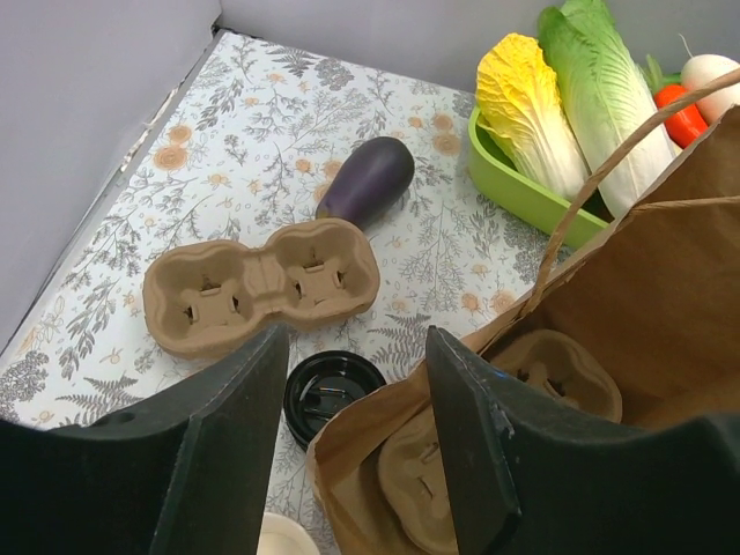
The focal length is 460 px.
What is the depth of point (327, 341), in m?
0.465
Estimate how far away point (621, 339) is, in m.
0.361
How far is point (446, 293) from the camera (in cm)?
50.5
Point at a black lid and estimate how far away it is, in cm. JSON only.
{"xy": [330, 380], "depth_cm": 40.2}
